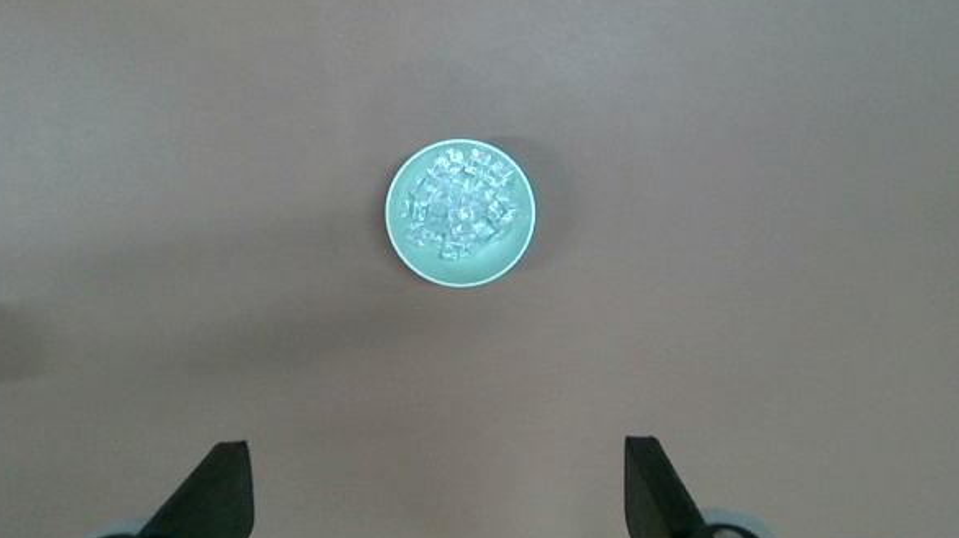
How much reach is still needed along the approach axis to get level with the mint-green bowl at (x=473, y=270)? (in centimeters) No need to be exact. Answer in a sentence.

Measured along the approach axis, the fingertips are short of the mint-green bowl by 43 cm.

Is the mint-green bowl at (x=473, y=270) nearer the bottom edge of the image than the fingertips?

No.

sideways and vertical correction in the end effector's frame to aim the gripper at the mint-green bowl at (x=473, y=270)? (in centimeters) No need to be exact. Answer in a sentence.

To line the gripper up with the mint-green bowl at (x=473, y=270) in its own frame, it should move 1 cm right and 4 cm down.

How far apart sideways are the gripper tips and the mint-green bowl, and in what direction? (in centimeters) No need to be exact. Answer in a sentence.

Taken left-right from the claw, the mint-green bowl is located 1 cm right.

